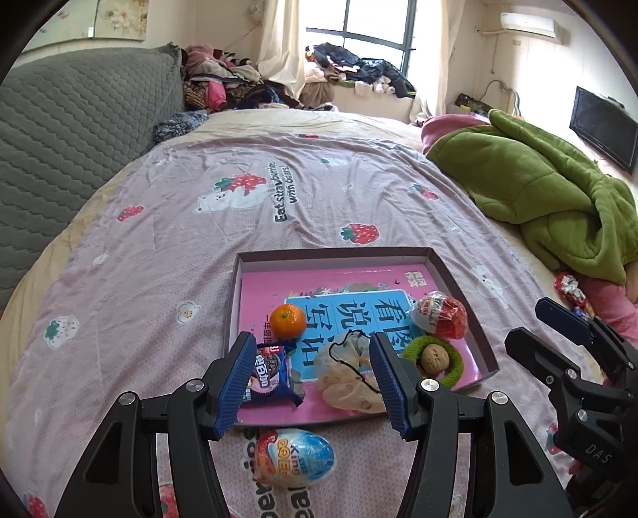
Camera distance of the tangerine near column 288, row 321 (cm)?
25.6 centimetres
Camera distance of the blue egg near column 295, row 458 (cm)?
14.5 centimetres
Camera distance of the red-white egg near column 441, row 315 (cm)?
25.3 centimetres
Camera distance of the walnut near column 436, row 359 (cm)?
23.2 centimetres
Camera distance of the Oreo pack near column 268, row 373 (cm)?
21.6 centimetres
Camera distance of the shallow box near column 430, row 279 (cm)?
35.3 centimetres
